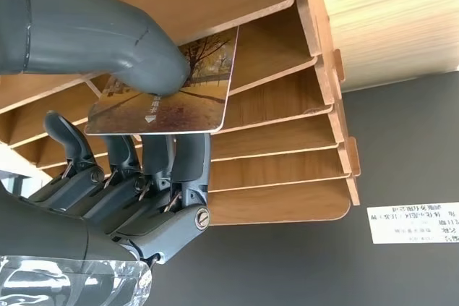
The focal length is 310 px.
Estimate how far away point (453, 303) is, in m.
0.196
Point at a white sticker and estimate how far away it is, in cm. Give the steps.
Position in the image: (431, 223)
Opposite edges: (426, 204), (427, 242)
Size in pixels = √((427 - 426)² + (242 - 204)²) = 38 px
Physical size ≈ 2.8 cm
Depth = focal length × physical size / size in pixels = 310 × 2.8 / 38 = 22.8 cm
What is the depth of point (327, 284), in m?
0.233
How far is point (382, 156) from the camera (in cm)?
26.3
